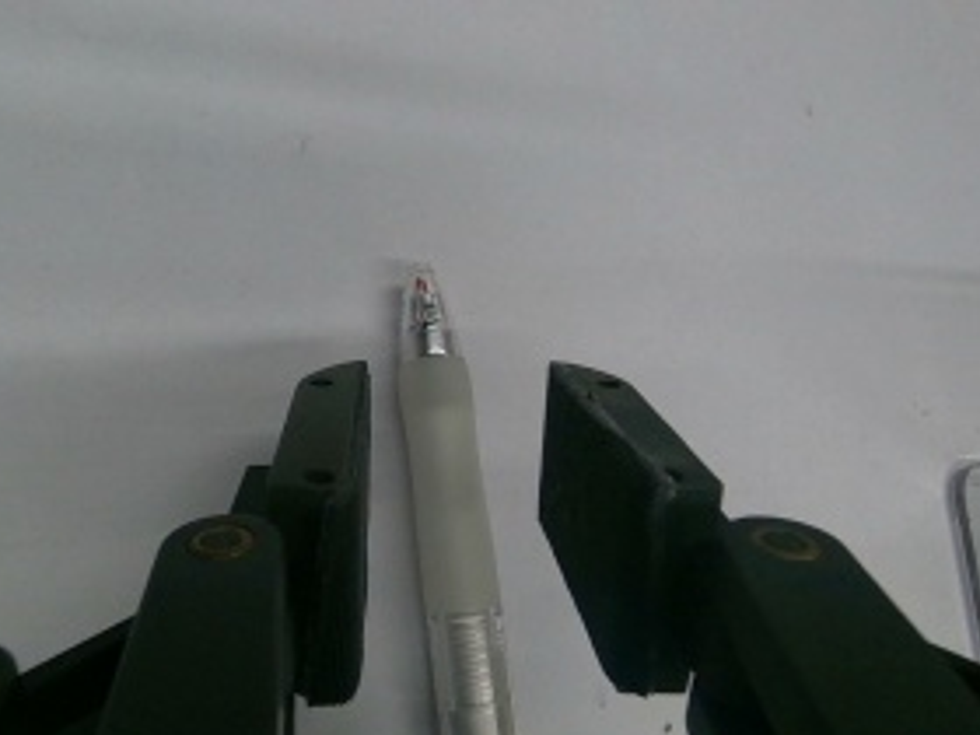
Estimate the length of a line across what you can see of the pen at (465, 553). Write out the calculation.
Real span: about 1.1 cm
Opposite edges: (422, 559), (491, 550)
Span in the image = sqrt((491 - 422)^2 + (559 - 550)^2) = 70 px
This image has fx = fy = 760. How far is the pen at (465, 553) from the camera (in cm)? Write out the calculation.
Distance from the camera = focal length * real span / span in the image = 760 * 1.1 / 70 = 11.9 cm
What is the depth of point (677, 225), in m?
0.15
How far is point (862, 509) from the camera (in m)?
0.16
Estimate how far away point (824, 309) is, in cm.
16.5
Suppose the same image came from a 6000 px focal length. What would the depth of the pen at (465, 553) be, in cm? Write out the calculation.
Distance from the camera = focal length * real span / span in the image = 6000 * 1.1 / 70 = 94.3 cm
